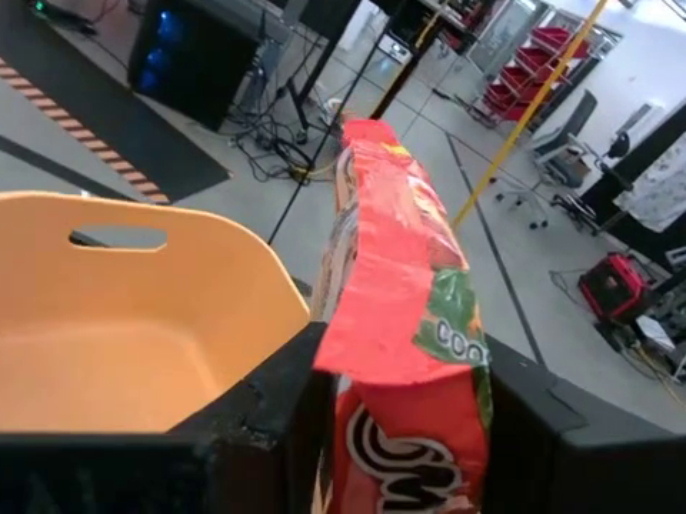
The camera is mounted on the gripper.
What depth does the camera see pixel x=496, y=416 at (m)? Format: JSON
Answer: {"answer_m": 0.07}
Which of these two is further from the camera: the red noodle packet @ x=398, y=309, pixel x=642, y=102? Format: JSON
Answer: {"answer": "pixel x=642, y=102"}
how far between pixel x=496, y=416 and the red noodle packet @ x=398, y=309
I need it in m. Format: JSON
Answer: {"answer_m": 0.02}
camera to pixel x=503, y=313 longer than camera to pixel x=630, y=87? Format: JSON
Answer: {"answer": false}
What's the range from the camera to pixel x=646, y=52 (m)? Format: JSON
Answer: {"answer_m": 4.63}
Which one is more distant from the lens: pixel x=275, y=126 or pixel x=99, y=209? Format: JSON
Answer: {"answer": "pixel x=275, y=126"}
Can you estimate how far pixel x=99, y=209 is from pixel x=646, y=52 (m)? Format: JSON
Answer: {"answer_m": 5.80}
